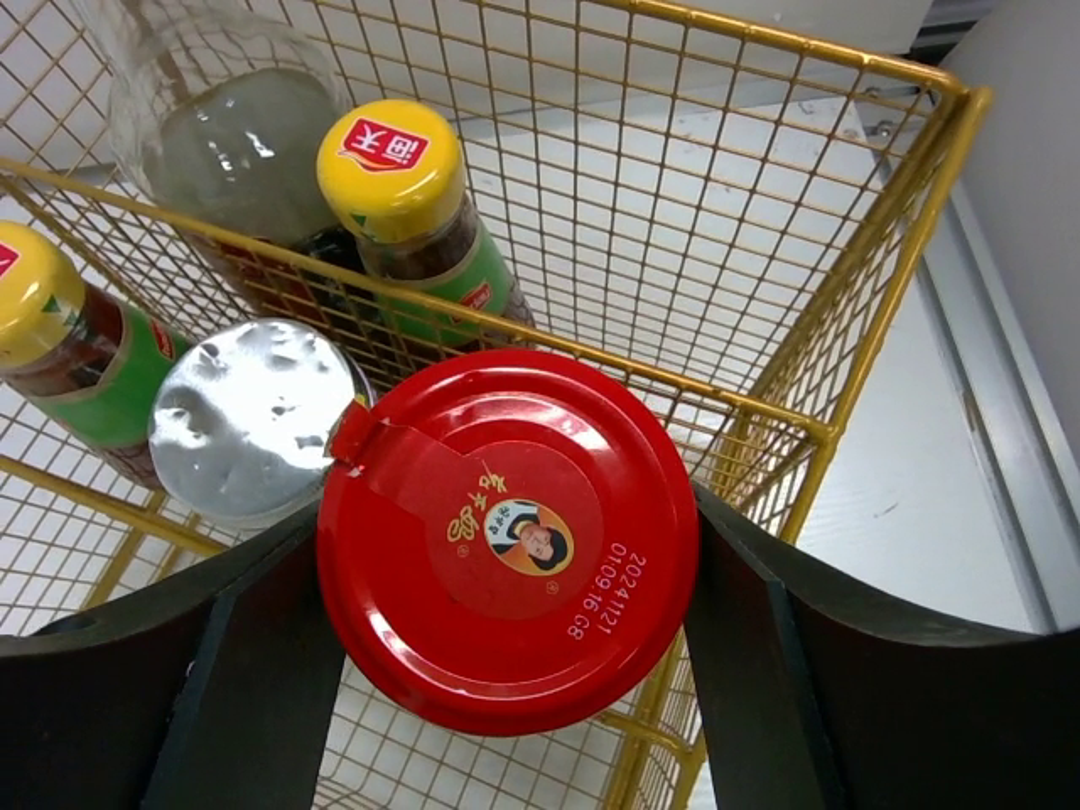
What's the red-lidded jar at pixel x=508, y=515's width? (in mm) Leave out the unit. 63
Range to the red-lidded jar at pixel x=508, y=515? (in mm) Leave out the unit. 111
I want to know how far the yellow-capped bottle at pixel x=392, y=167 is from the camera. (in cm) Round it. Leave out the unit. 15
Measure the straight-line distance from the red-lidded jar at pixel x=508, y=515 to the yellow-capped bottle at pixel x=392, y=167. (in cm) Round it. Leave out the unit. 8
